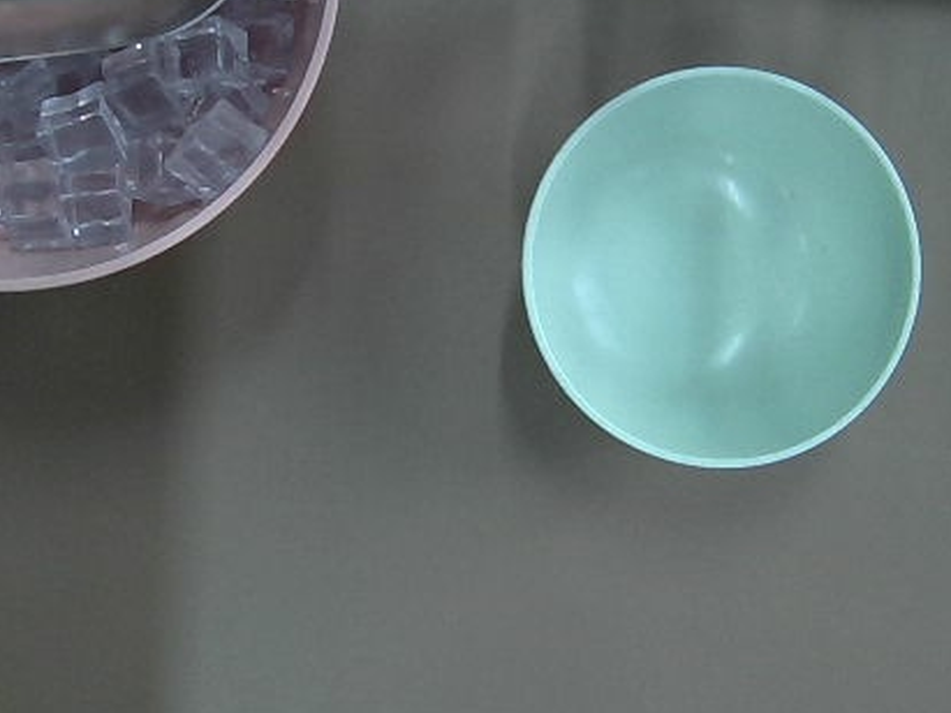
object width the green bowl: 134mm
the green bowl distance from viewpoint: 409mm
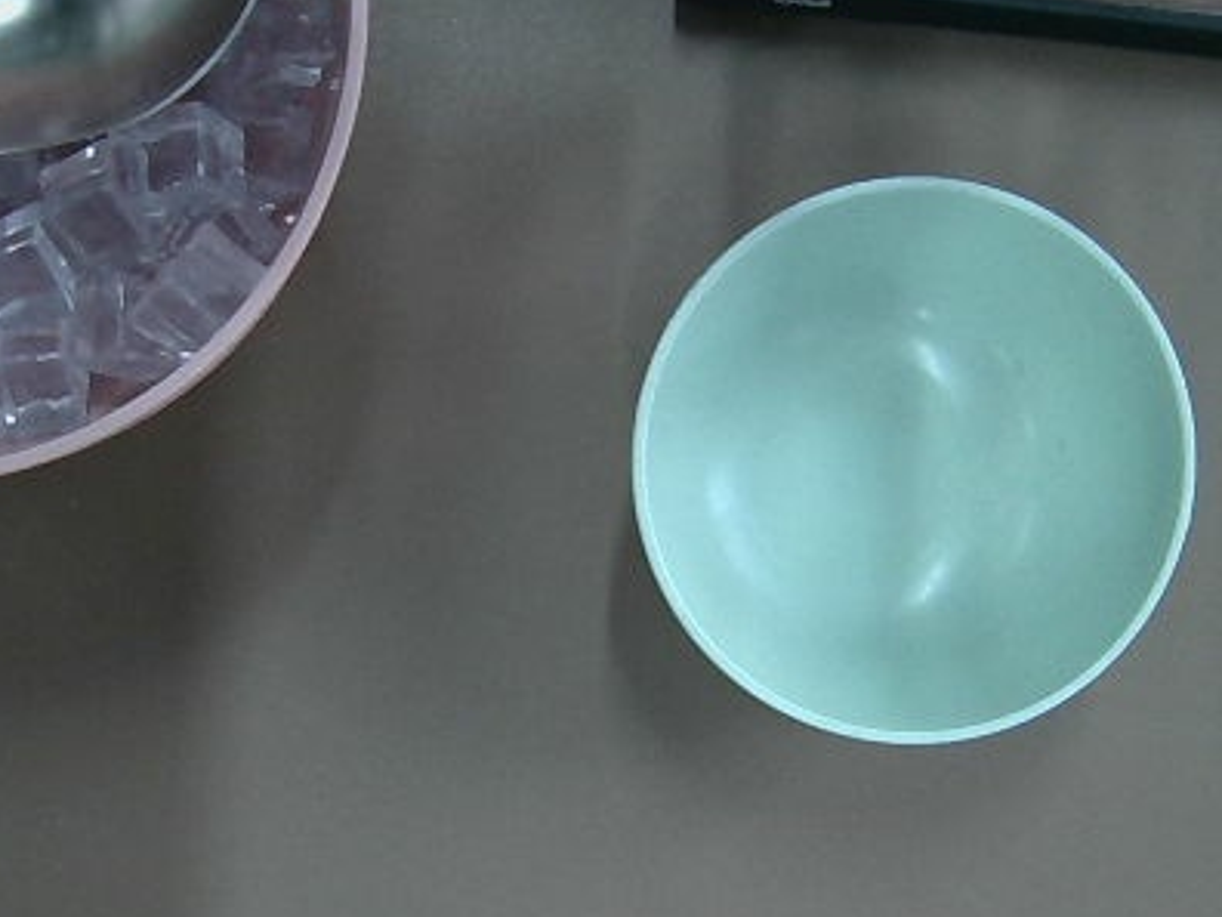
the green bowl distance from viewpoint: 390mm
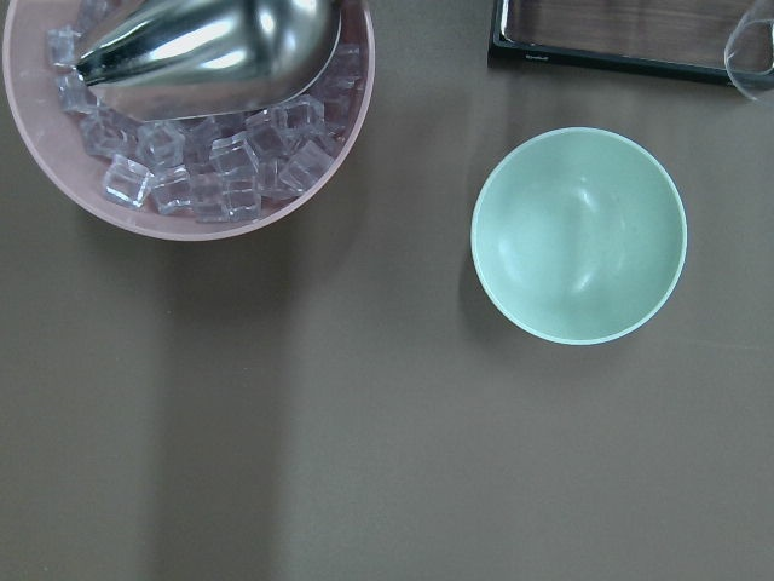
the green bowl distance from viewpoint: 397mm
